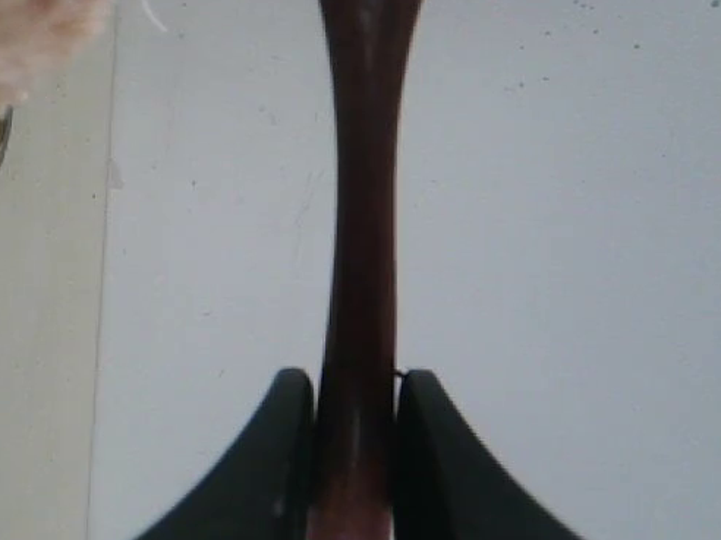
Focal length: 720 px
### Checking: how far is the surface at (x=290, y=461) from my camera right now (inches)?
about 3.5 inches

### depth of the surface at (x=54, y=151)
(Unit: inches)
about 17.8 inches

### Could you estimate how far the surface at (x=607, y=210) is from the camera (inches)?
about 16.3 inches

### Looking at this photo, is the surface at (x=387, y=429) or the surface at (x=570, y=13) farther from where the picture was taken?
the surface at (x=570, y=13)

